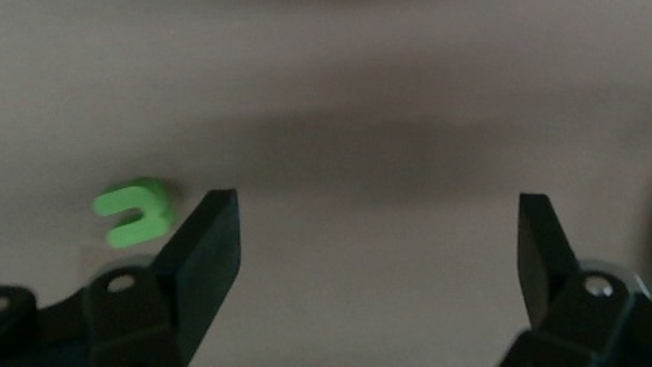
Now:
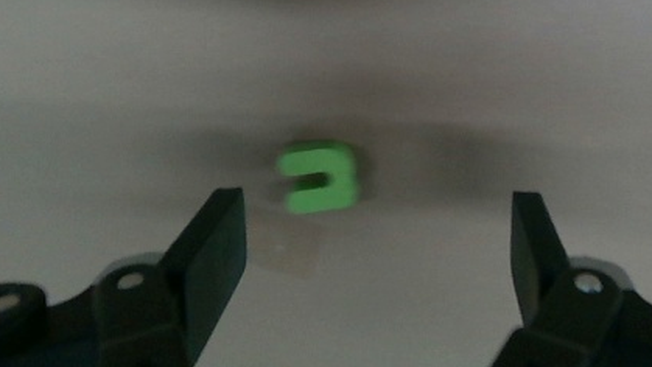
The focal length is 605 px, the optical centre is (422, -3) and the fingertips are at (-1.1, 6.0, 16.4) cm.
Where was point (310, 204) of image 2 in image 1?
[127, 238]
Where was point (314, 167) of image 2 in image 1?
[125, 204]
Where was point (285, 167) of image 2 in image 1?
[98, 207]
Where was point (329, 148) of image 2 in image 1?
[140, 185]
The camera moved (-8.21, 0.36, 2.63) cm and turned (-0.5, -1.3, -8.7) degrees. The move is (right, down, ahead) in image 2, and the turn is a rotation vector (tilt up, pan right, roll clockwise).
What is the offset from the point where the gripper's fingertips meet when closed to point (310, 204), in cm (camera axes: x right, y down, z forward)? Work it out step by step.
Same point in image 1: (127, 238)
Lens distortion: small
With the camera's turn undone = (127, 238) rotated by (0.5, 1.3, 8.7) degrees = (113, 184)
Shift in x = 113 − 310 = -197 px
Pixels from centre = 113 − 422 = -309 px
Depth = (focal length × move right − pixels from centre × move ahead) ÷ shift = (605 × (-8.21) − (-309) × 2.63) ÷ (-197) = (-4967.05 − (-812.67)) ÷ (-197) = -4154.38 ÷ (-197) = 21.1 cm
Right of the camera = (x − centre x) × depth ÷ focal length = (310 − 422) × 21.1 ÷ 605 = -3.9 cm
Down from the camera = (y − centre y) × depth ÷ focal length = (204 − (-3)) × 21.1 ÷ 605 = 7.2 cm
Offset = (right, down, depth) − fingertips = (-3.9, 7.2, 21.1) − (-1.1, 6.0, 16.4) = (-2.8, 1.2, 4.7) cm
Would closing now pinch that exact spot? no
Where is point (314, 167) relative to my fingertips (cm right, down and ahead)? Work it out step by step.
Same point in image 1: (125, 204)
Lens distortion: small
With the camera's turn undone = (125, 204) rotated by (0.5, 1.3, 8.7) degrees = (116, 150)
Shift in x = 116 − 314 = -198 px
Pixels from centre = 116 − 422 = -306 px
Depth = (focal length × move right − pixels from centre × move ahead) ÷ shift = (605 × (-8.21) − (-306) × 2.63) ÷ (-198) = (-4967.05 − (-804.78)) ÷ (-198) = -4162.27 ÷ (-198) = 21.0 cm
Right of the camera = (x − centre x) × depth ÷ focal length = (314 − 422) × 21.0 ÷ 605 = -3.7 cm
Down from the camera = (y − centre y) × depth ÷ focal length = (167 − (-3)) × 21.0 ÷ 605 = 5.9 cm
Offset = (right, down, depth) − fingertips = (-3.7, 5.9, 21.0) − (-1.1, 6.0, 16.4) = (-2.6, -0.1, 4.6) cm
Would closing now pinch that exact spot? no
